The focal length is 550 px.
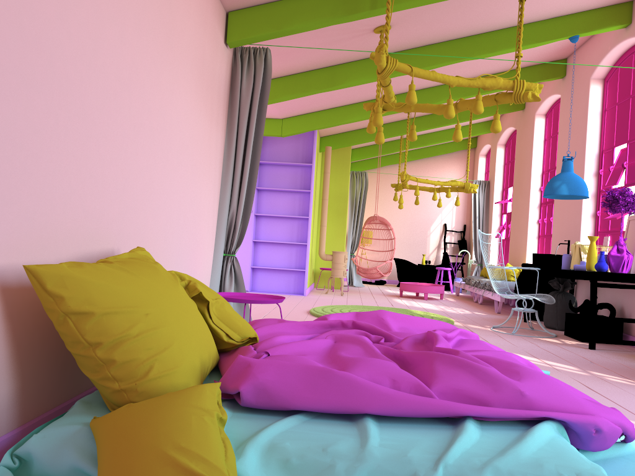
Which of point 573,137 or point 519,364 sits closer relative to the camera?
point 519,364

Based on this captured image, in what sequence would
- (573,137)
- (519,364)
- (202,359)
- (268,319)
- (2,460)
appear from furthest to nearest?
(573,137), (268,319), (519,364), (202,359), (2,460)

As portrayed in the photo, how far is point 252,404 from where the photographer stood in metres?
2.10

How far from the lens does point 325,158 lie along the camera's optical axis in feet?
34.4

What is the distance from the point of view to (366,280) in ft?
49.5

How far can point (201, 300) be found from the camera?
2727 millimetres

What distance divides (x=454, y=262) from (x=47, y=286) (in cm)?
1324

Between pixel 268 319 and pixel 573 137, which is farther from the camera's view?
pixel 573 137

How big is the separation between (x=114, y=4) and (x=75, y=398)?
1.92 meters

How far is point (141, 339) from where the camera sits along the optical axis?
6.65ft

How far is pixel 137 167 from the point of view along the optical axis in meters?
3.15

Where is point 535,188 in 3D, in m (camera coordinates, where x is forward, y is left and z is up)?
(10.11, -4.01, 1.03)

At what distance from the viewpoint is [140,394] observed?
1.97 meters

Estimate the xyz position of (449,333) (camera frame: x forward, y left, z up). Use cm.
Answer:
(296, -71, -48)

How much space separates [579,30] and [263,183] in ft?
18.2

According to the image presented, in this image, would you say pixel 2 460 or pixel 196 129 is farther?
pixel 196 129

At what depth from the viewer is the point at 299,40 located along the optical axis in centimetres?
589

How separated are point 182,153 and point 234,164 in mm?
1446

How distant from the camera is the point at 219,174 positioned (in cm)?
506

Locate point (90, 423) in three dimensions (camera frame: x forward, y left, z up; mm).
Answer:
(1899, 783, -617)

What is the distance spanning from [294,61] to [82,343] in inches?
205

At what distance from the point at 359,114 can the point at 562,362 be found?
5328 mm

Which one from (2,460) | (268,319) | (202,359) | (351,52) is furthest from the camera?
(351,52)
